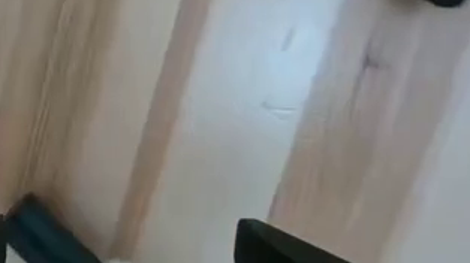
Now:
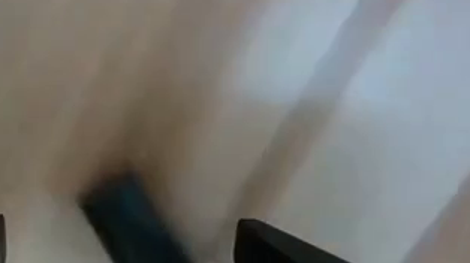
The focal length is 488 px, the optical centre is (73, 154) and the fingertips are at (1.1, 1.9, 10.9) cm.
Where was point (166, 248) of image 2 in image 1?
[76, 251]
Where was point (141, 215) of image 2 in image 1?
[55, 228]
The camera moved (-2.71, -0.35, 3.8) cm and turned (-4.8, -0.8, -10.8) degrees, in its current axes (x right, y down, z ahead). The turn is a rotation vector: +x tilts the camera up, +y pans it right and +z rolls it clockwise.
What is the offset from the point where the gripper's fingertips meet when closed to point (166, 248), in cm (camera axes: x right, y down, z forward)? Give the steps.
Same point in image 1: (76, 251)
Lens distortion: small
Without the rotation = (76, 251) rotated by (4.8, 0.8, 10.8) degrees = (69, 209)
Disparity in x = 69 - 166 = -97 px
Pixels from centre = 69 - 73 = -4 px
Depth = (focal length · move right - pixels from centre · move ahead) / disparity = (488 · (-2.71) - (-4) · 3.8) / (-97) = (-1322.48 - (-15.2)) / (-97) = -1307.28 / (-97) = 13.5 cm
Right of the camera = (x - centre x) · depth / focal length = (166 - 73) · 13.5 / 488 = 2.6 cm
Down from the camera = (y - centre y) · depth / focal length = (248 - 154) · 13.5 / 488 = 2.6 cm
Offset = (right, down, depth) - fingertips = (2.6, 2.6, 13.5) - (1.1, 1.9, 10.9) = (1.5, 0.7, 2.6) cm
Would the fingertips close on that exact spot? no
